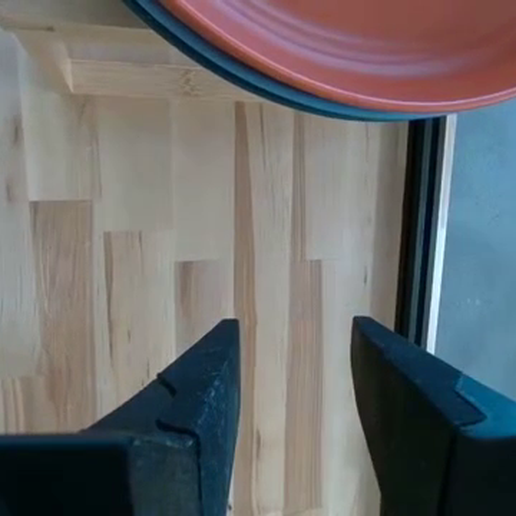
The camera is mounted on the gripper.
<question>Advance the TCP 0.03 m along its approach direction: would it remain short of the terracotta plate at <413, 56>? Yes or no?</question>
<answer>Yes.</answer>
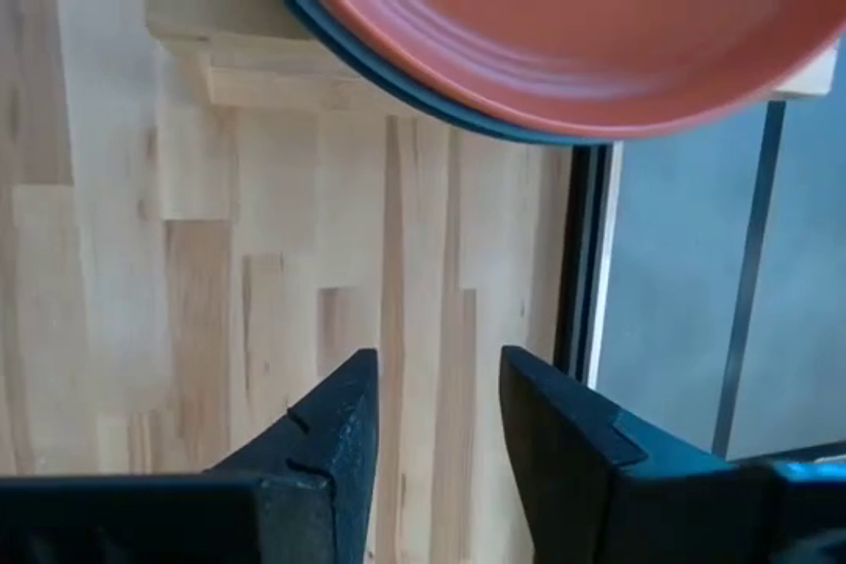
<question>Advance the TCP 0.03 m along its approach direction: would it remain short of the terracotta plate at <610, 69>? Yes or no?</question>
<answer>Yes.</answer>
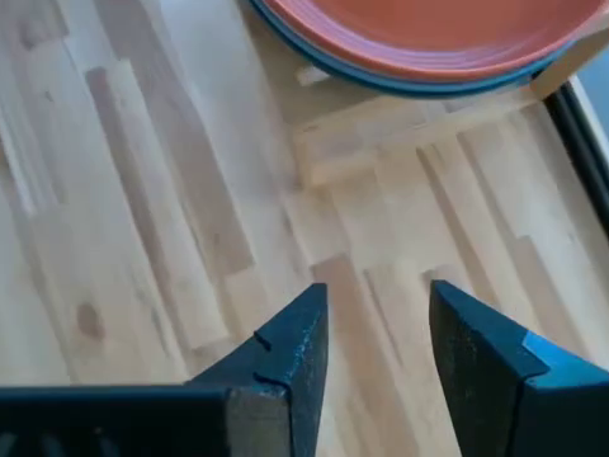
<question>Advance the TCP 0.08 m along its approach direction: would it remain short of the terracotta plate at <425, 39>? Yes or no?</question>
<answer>Yes.</answer>
